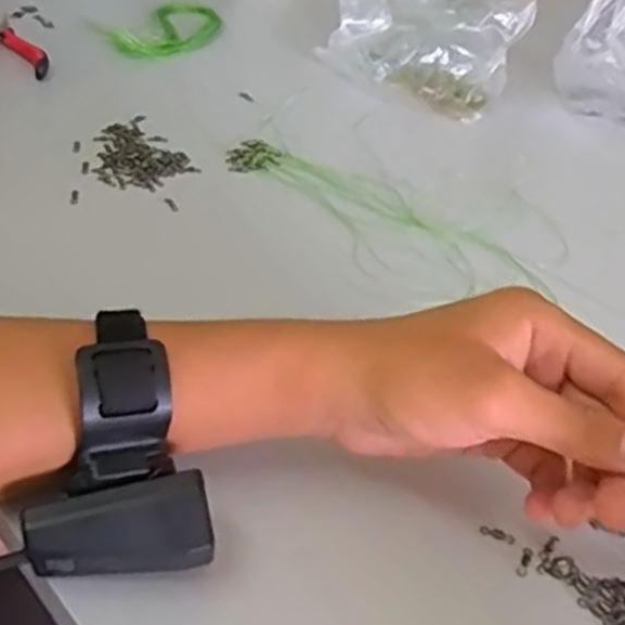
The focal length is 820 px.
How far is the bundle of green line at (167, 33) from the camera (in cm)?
75.7
